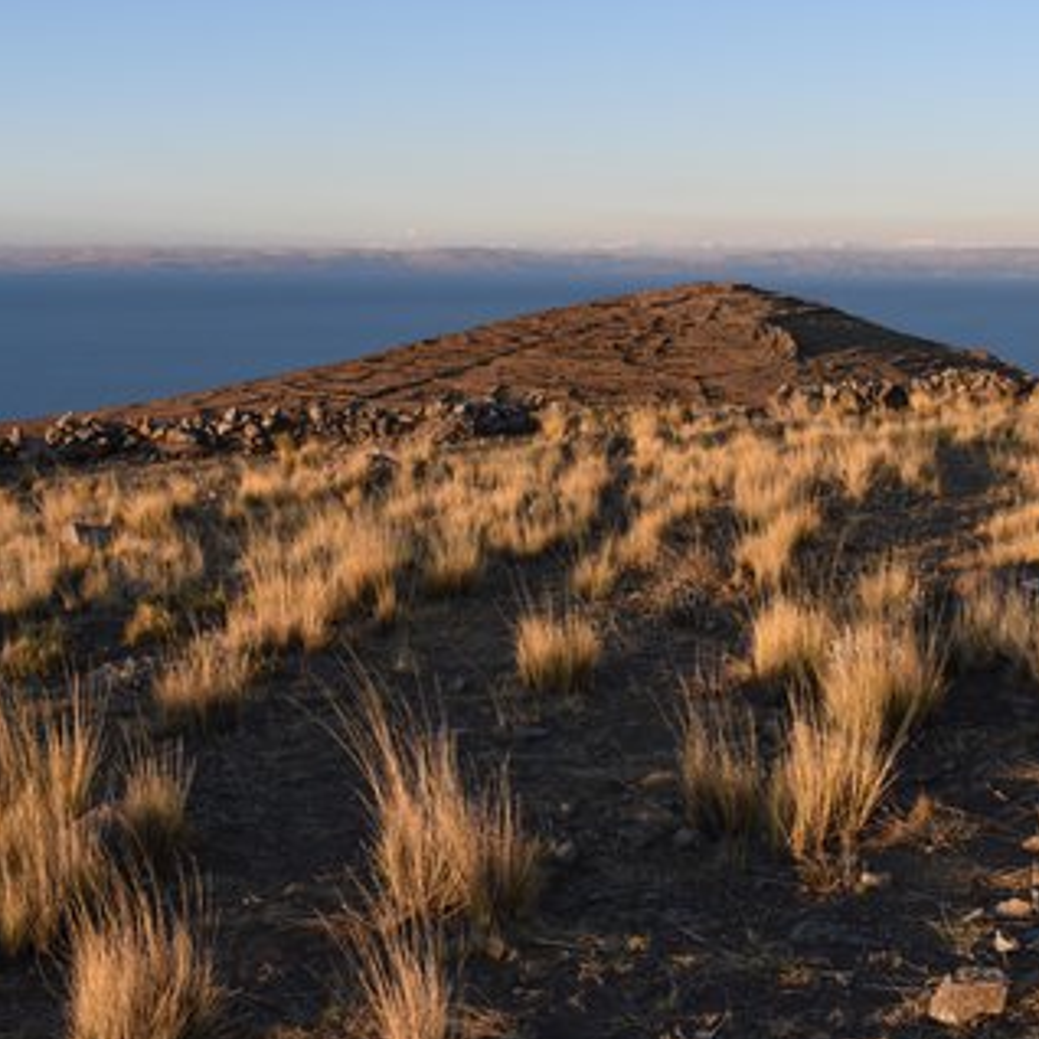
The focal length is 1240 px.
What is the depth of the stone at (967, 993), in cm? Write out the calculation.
Endpoints: (927, 997), (1009, 997)
Real size ≈ 24.7 cm
Size in the image = 1009 − 927 = 82 px
Depth = focal length × real size ÷ size in the image = 1240 × 24.7 ÷ 82 = 373.5 cm
